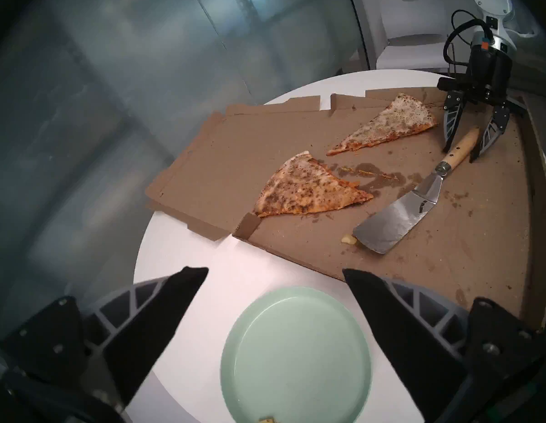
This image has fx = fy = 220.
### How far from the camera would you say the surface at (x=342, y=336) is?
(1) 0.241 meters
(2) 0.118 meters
1

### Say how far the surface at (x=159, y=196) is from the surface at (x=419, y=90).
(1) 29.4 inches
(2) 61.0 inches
1

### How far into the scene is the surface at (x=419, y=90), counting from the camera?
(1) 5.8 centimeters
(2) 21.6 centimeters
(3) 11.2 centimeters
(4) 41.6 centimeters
4

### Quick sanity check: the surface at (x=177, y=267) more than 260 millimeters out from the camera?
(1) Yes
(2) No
1

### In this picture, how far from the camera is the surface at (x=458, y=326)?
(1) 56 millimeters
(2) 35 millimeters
1

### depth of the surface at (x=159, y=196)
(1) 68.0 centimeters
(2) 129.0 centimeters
1

